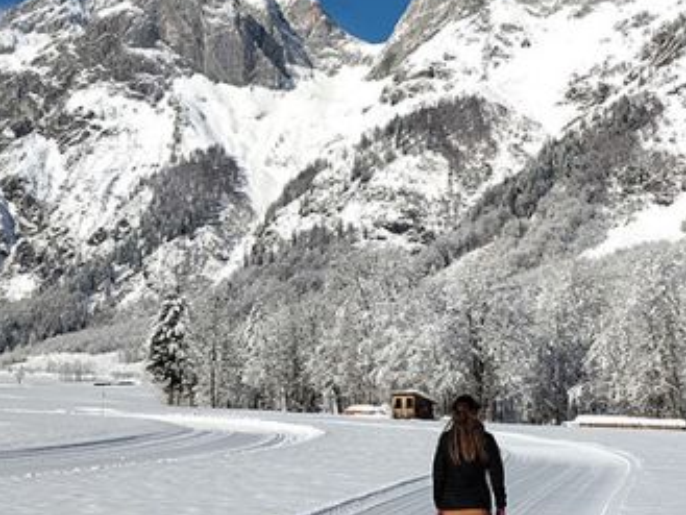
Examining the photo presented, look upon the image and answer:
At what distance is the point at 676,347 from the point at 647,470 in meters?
46.7

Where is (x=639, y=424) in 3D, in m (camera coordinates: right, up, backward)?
(17.90, -10.09, -57.29)

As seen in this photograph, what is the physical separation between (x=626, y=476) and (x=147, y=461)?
13215mm

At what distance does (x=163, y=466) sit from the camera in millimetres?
25602

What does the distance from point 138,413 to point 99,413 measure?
3176mm

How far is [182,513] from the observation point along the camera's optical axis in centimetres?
1558

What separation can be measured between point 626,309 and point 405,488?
198ft

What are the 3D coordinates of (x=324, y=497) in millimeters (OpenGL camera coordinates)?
(-352, -4578, -18240)

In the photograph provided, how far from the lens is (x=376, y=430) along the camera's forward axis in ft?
159

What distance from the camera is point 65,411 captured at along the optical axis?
69128 mm

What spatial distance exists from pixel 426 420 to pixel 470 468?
6114 centimetres

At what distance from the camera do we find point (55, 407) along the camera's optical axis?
248ft

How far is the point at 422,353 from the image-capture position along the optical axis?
7861cm

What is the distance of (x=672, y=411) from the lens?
72.1 meters

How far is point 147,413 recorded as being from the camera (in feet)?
224

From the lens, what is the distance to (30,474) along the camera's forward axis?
75.4 ft

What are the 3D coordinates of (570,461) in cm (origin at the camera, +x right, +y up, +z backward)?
(712, -640, -2973)
